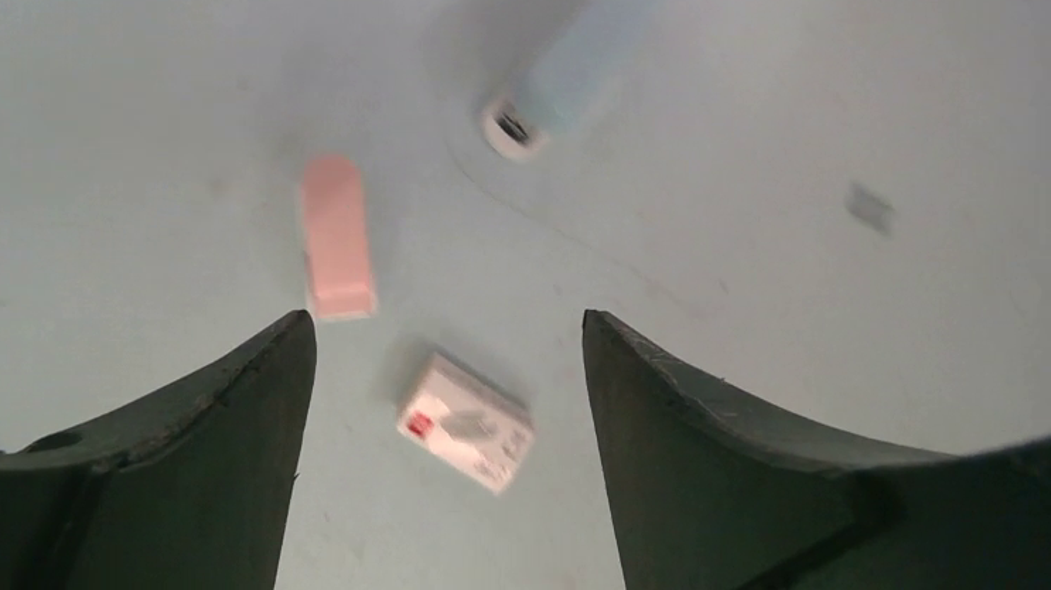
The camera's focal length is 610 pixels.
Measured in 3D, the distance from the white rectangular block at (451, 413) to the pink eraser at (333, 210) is 96 mm.
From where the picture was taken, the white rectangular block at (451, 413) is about 250 mm away.
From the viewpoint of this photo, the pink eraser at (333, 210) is 234 mm away.
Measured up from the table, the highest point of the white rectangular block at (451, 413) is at 18 mm.
